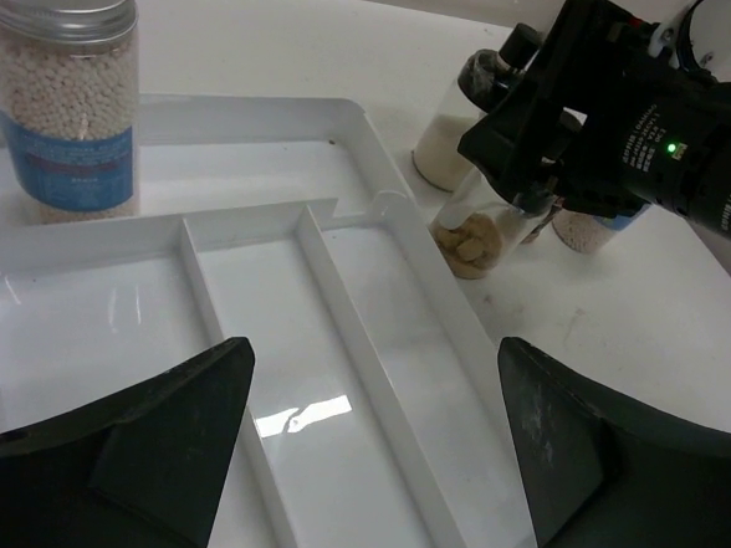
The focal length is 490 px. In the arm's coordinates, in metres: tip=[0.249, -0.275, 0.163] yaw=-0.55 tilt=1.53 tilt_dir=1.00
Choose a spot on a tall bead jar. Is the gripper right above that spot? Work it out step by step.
Tall bead jar: pixel (67, 40)
Where the gripper would land: (271, 479)
Error right in the image ≈ -0.125 m
Error up in the image ≈ 0.111 m
Image right, in the arm's axes = (cos(yaw), sin(yaw)) = (cos(-0.55), sin(-0.55)) = (0.853, -0.523)
Image up, in the arm's axes = (-sin(yaw), cos(yaw)) = (0.523, 0.853)
Move = error right × image right + error up × image up = -0.125 × (0.853, -0.523) + 0.111 × (0.523, 0.853) = (-0.049, 0.160) m
Goal = tip + move = (0.249, -0.275) + (-0.049, 0.160) = (0.200, -0.115) m
Distance to move = √((-0.049)² + 0.160²) = 0.167 m
Lined up (within 0.02 m)? 0.167 ≥ 0.02, so no
